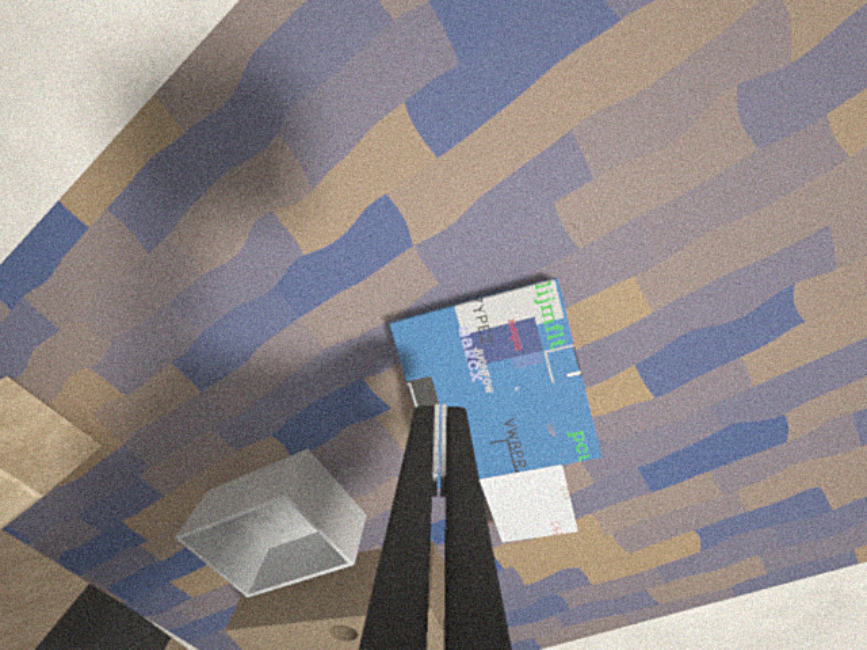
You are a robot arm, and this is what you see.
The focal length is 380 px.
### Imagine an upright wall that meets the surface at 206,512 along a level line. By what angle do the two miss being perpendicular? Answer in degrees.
90

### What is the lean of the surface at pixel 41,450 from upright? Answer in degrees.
0

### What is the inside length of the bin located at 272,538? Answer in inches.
2.9

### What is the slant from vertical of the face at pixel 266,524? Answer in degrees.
90

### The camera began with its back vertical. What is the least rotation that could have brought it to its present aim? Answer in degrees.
64

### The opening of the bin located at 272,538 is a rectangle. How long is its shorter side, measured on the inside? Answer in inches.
2.2

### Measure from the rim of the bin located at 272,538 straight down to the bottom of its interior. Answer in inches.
1.1

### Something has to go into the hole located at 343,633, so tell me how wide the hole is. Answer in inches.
0.7

